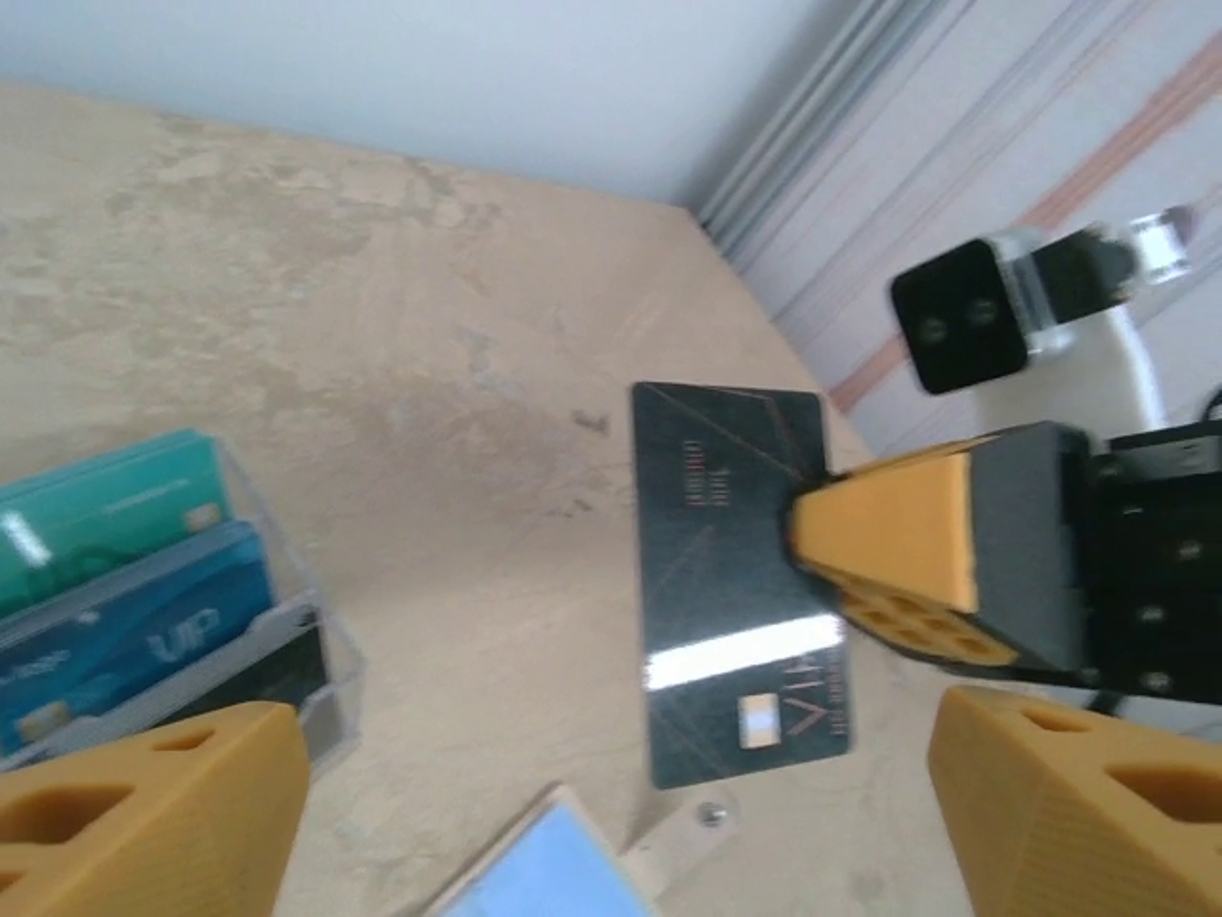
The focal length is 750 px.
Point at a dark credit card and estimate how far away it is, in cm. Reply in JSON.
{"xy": [745, 631], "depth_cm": 16.3}
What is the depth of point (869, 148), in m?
0.743
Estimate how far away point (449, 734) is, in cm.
31.9
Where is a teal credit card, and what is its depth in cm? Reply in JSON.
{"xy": [79, 520], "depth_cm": 23.0}
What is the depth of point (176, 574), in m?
0.240
